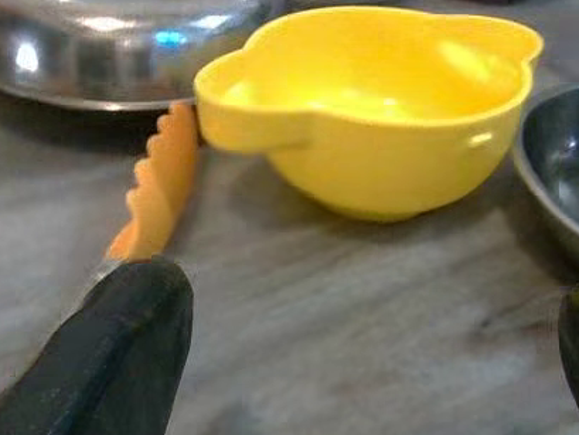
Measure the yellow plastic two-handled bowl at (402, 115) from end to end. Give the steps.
Physical span ≈ 10.8 cm
Opposite edges: (197, 96), (517, 127)
Apparent span = √((517 − 197)² + (127 − 96)²) = 321 px
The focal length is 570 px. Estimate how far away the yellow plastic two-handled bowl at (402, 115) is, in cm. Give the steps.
Distance = focal length × physical span ÷ apparent span = 570 × 10.8 ÷ 321 = 19.2 cm
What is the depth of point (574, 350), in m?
0.097
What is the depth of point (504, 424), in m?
0.163
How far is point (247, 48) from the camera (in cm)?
21.0
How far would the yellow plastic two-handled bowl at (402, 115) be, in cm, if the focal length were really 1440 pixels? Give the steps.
Distance = focal length × physical span ÷ apparent span = 1440 × 10.8 ÷ 321 = 48.4 cm
